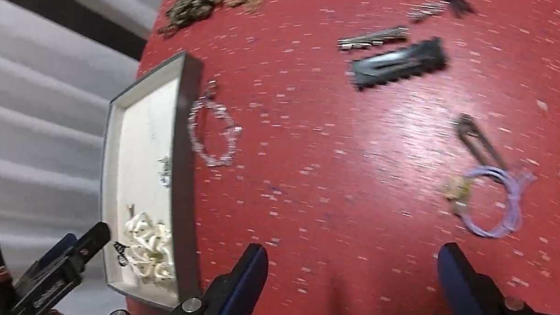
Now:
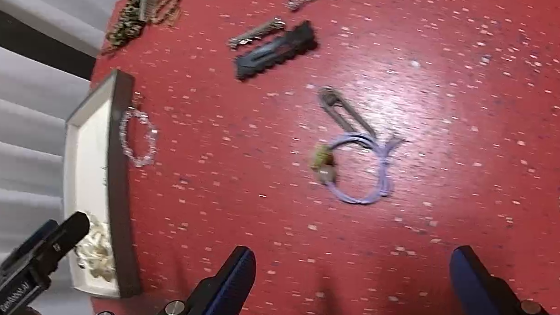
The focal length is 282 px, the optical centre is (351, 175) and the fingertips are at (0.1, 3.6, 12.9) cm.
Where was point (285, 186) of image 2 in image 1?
[413, 213]
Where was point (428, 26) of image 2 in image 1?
[549, 67]
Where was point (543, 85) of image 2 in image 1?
out of view
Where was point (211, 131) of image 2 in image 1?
[317, 140]
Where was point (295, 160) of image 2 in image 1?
[424, 186]
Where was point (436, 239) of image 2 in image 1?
[545, 272]
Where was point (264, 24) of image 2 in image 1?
[385, 30]
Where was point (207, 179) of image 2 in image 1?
[310, 193]
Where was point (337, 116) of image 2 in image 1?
[470, 146]
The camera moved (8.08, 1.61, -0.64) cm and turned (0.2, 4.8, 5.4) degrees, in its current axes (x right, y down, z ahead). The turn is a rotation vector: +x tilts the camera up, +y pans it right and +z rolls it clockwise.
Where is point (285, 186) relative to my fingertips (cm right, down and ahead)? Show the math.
In image 1: (413, 213)
Lens distortion: small
With the camera's turn undone = (413, 213) rotated by (-0.2, -4.8, -5.4) degrees = (392, 209)
Shift in x = 392 − 285 = 107 px
Pixels from centre = 392 − 351 = 41 px
Depth = (focal length × move right − pixels from centre × move ahead) / shift = (282 × 8.08 − 41 × (-0.64)) / 107 = (2278.56 − (-26.24)) / 107 = 2304.8 / 107 = 21.5 cm
Right of the camera = (x − centre x) × depth / focal length = (285 − 351) × 21.5 / 282 = -5.0 cm
Down from the camera = (y − centre y) × depth / focal length = (186 − 175) × 21.5 / 282 = 0.8 cm
Offset = (right, down, depth) − fingertips = (-5.0, 0.8, 21.5) − (0.1, 3.6, 12.9) = (-5.1, -2.8, 8.6) cm
Between the fingers? no
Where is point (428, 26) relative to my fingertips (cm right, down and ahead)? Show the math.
In image 1: (549, 67)
Lens distortion: too large to triangulate
Depth ≈ 20.3 cm
Right of the camera ≈ 6.4 cm
Down from the camera ≈ -12.3 cm
Offset = (right, down, depth) − fingertips = (6.4, -12.3, 20.3) − (0.1, 3.6, 12.9) = (6.3, -15.9, 7.4) cm
Between the fingers? no
